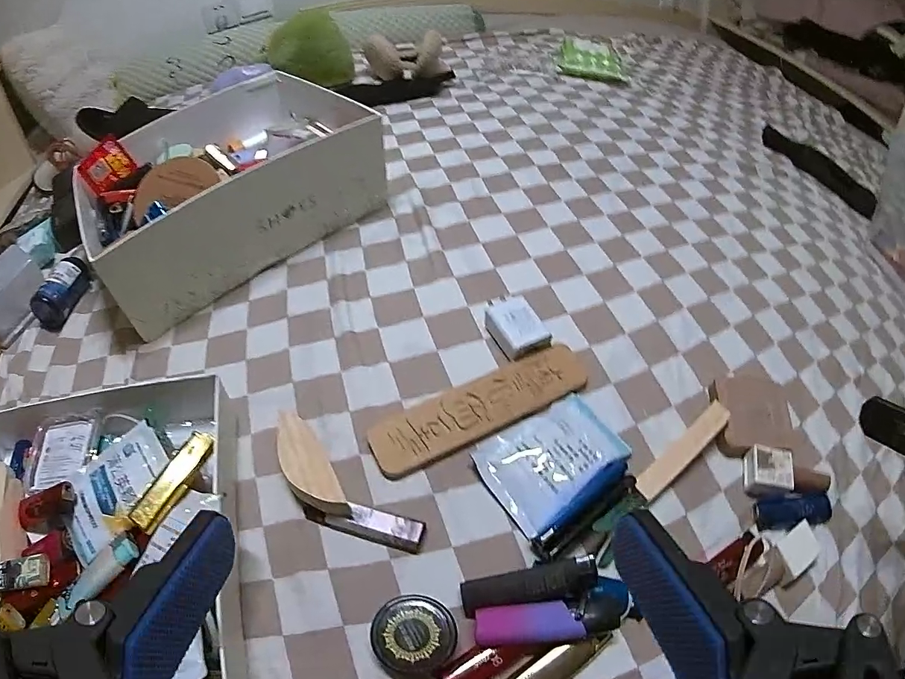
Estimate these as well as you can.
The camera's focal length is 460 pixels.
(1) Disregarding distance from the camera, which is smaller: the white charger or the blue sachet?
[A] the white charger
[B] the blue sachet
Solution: [A]
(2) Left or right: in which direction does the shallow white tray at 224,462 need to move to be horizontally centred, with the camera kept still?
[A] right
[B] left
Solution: [A]
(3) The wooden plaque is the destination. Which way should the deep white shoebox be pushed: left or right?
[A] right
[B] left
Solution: [A]
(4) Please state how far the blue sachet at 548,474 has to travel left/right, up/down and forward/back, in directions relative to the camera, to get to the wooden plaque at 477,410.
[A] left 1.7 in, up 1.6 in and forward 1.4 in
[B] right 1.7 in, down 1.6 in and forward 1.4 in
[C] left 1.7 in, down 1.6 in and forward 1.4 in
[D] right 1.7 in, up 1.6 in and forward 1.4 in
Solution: [A]
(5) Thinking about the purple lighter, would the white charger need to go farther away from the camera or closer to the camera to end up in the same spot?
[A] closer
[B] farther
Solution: [A]
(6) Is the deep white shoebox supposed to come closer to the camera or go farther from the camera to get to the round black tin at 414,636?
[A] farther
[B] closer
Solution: [B]
